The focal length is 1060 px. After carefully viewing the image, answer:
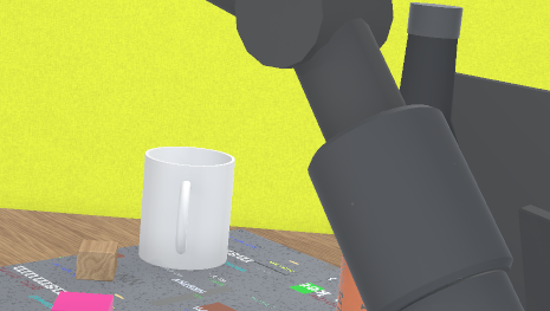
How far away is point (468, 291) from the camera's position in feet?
1.404

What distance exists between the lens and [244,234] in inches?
46.74

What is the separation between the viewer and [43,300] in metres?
0.929

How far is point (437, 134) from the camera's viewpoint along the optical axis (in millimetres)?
454

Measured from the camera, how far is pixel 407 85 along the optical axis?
0.596 m

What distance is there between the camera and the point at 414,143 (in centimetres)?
44.6

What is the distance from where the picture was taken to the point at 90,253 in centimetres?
98.6
